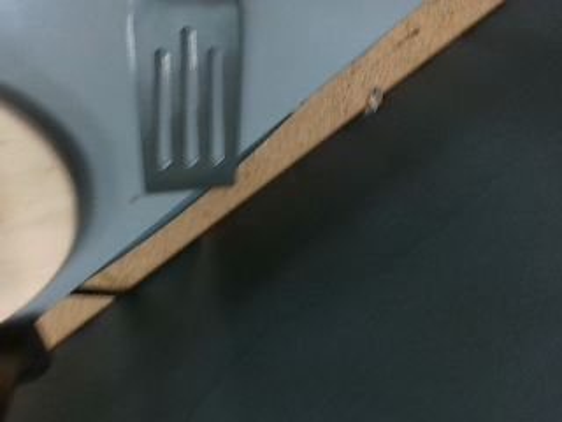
**Question:** How far is point x=92, y=400 from me, looking through this camera? Use mm. Use a full sentence.
**Answer:** Along the camera's viewing axis, point x=92, y=400 is 454 mm out.

**Question:** How far is point x=280, y=27 from me, looking through this camera? Use mm. Use a full sentence.
**Answer:** Along the camera's viewing axis, point x=280, y=27 is 220 mm out.

**Question:** How far is point x=518, y=94 from me, looking through this camera? Use mm. Use a full sentence.
**Answer:** Along the camera's viewing axis, point x=518, y=94 is 398 mm out.

